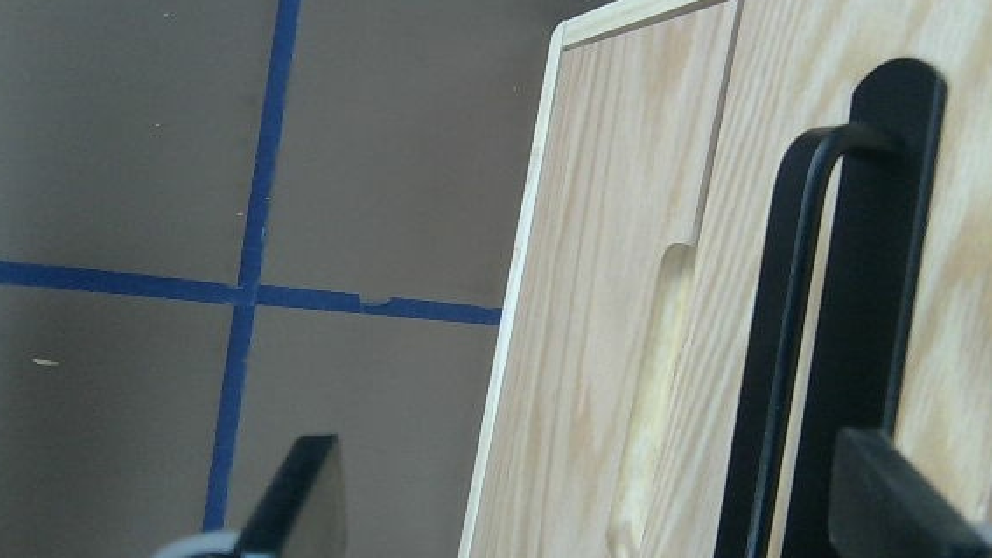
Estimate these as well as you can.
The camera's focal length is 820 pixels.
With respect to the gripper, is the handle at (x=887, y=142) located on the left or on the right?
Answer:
right
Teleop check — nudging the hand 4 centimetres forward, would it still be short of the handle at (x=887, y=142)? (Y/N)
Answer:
Y
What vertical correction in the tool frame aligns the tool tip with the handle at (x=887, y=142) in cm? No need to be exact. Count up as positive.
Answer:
6
